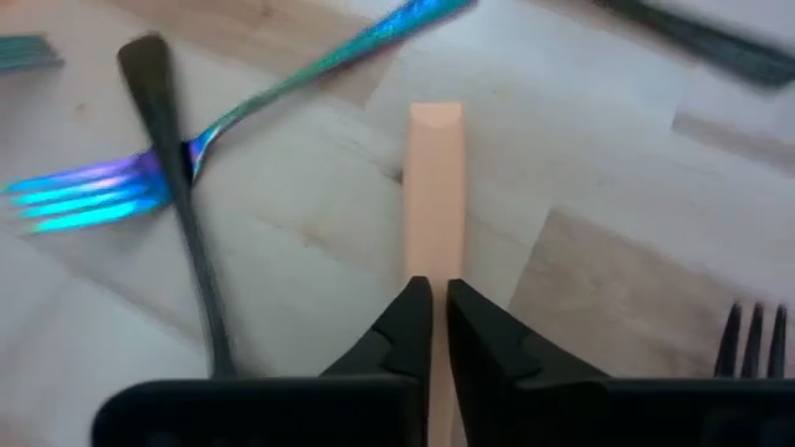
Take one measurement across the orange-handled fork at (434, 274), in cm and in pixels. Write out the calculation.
Physical span: about 1.7 cm
Edge pixels: (405, 274), (463, 274)
Span in pixels = 463 - 405 = 58 px
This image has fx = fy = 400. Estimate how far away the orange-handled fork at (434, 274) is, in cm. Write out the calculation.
Depth = focal length * physical span / span in pixels = 400 * 1.7 / 58 = 11.7 cm
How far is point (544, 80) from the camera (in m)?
0.135
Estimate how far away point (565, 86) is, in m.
0.134
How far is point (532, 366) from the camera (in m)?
0.061
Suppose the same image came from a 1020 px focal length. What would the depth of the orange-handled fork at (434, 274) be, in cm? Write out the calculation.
Depth = focal length * physical span / span in pixels = 1020 * 1.7 / 58 = 29.9 cm
